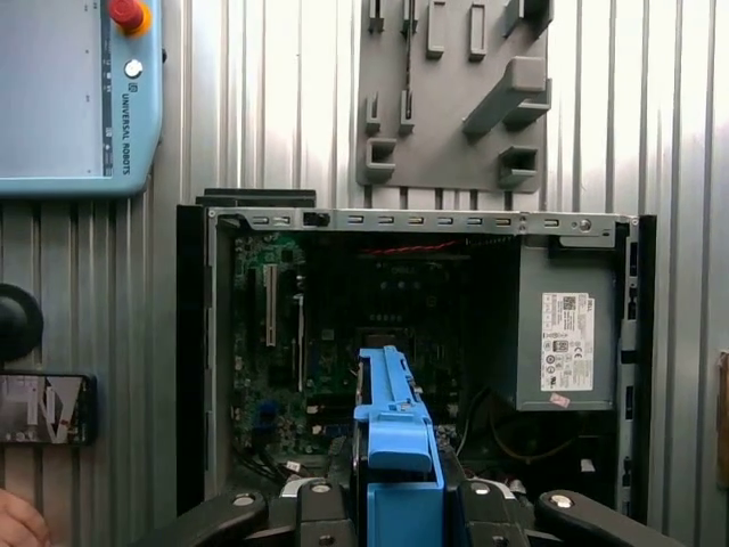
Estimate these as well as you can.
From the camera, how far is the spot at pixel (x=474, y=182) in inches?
About 19.6 inches.
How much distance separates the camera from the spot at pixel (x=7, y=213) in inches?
About 18.7 inches.
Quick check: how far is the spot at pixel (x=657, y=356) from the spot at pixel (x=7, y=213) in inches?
About 29.3 inches.
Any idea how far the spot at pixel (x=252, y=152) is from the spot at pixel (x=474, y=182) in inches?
About 9.7 inches.
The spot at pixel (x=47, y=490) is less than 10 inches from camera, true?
No.
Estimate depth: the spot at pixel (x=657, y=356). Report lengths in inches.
About 20.5 inches.
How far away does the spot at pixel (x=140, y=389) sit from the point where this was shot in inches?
About 19.2 inches.
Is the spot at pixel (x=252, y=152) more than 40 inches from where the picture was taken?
No.
